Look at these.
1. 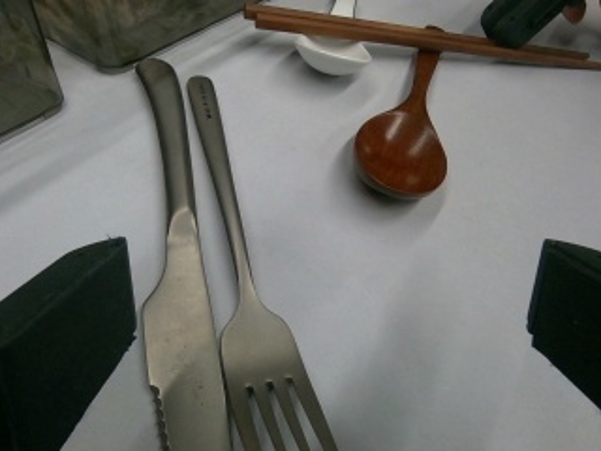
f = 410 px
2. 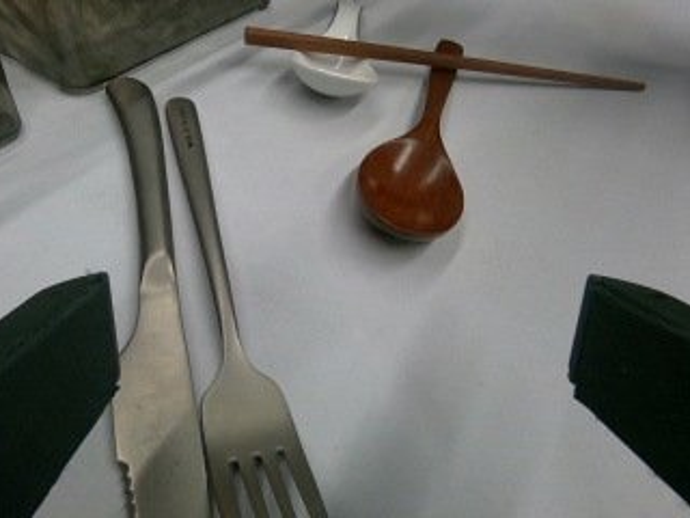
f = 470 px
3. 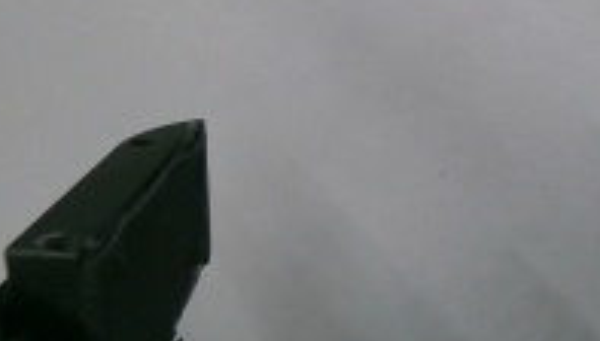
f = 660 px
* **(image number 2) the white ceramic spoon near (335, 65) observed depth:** 9 in.
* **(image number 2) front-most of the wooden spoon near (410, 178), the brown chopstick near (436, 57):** The wooden spoon.
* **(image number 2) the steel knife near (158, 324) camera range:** 5 in.
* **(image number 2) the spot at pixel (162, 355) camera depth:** 5 in.
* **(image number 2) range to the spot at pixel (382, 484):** 5 in.
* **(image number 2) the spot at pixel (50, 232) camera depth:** 6 in.
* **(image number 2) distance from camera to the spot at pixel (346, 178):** 8 in.
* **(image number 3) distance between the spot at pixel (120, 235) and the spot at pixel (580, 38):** 5 in.
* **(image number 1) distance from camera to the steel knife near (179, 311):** 5 in.
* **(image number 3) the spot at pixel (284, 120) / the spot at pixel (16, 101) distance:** 3 in.
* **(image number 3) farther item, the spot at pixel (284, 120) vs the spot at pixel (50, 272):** The spot at pixel (284, 120).
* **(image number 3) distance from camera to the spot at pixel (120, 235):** 3 in.
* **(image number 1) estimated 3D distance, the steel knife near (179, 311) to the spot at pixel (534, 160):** 7 in.
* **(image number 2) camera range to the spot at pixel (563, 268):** 7 in.
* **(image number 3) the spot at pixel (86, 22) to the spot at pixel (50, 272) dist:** 5 in.
